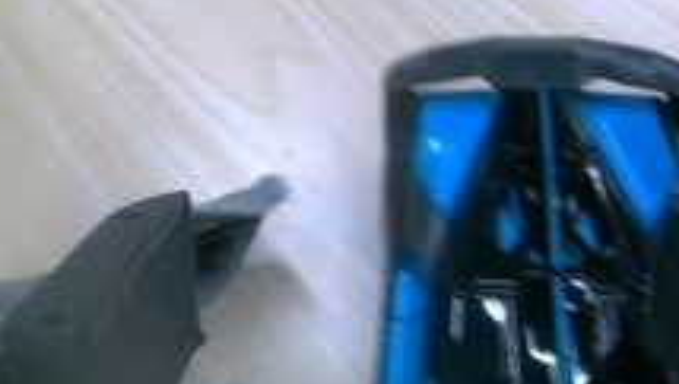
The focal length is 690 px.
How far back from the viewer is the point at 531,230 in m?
0.131

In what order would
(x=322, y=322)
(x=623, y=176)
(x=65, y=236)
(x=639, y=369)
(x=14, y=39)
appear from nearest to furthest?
(x=639, y=369) → (x=623, y=176) → (x=322, y=322) → (x=65, y=236) → (x=14, y=39)

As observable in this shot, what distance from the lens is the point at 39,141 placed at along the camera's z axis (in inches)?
7.69

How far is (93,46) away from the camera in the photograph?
0.215m

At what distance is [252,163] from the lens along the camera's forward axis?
184 mm

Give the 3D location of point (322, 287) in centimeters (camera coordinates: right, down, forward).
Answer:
(-0.4, 2.2, 16.1)

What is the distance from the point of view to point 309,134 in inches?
7.34

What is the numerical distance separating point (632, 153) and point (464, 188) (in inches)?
1.38

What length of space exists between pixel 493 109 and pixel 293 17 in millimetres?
89

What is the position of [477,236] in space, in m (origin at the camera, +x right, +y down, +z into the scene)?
(0.027, 0.009, 0.133)

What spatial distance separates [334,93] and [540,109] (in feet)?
0.218

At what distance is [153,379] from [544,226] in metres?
0.080

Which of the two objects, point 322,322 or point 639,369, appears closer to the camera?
point 639,369

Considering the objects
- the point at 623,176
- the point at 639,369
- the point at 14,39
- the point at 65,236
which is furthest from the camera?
the point at 14,39

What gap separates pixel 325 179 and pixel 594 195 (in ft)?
0.229

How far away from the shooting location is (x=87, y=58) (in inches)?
8.34

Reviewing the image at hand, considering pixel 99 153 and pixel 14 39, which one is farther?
pixel 14 39

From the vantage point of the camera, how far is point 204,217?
0.518 feet

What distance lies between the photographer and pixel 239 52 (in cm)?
20.7

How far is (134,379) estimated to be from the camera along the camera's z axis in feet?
0.249

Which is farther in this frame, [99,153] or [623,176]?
[99,153]

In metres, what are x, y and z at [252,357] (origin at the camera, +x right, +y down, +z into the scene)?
(-0.019, 0.036, 0.153)

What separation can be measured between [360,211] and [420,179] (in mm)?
32
